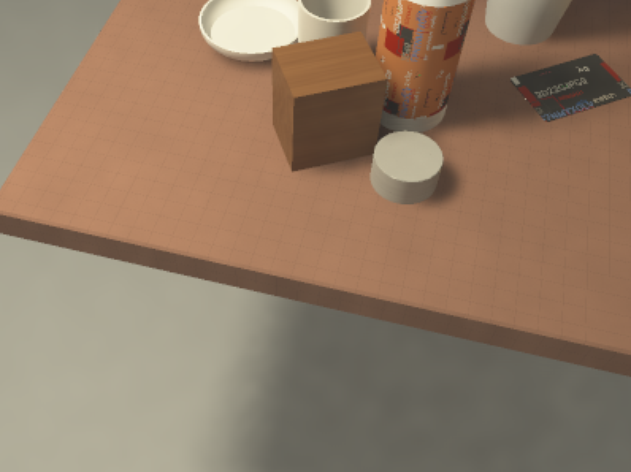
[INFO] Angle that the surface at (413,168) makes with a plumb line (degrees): 90 degrees
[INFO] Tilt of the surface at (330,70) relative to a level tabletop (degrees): 0 degrees
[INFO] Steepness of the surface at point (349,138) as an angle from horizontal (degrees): 90 degrees
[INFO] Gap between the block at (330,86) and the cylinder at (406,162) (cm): 0.7cm
